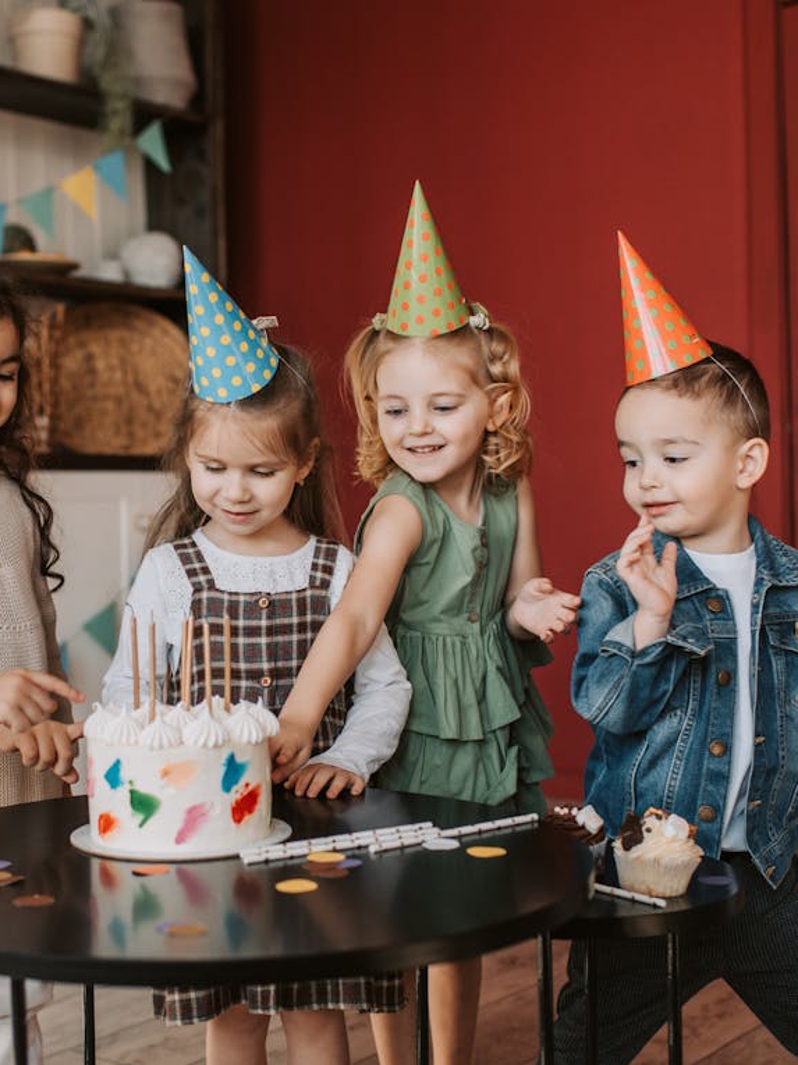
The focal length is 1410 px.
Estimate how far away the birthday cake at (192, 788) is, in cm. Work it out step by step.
Edges: (86, 778), (271, 778)
Physical span ~ 13.8 cm
Apparent span = 271 - 86 = 185 px
Depth = focal length * physical span / apparent span = 1410 * 13.8 / 185 = 105.2 cm
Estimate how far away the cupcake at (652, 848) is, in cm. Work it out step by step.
Edges: (612, 853), (703, 853)
Physical span ~ 7.3 cm
Apparent span = 703 - 612 = 91 px
Depth = focal length * physical span / apparent span = 1410 * 7.3 / 91 = 113.1 cm
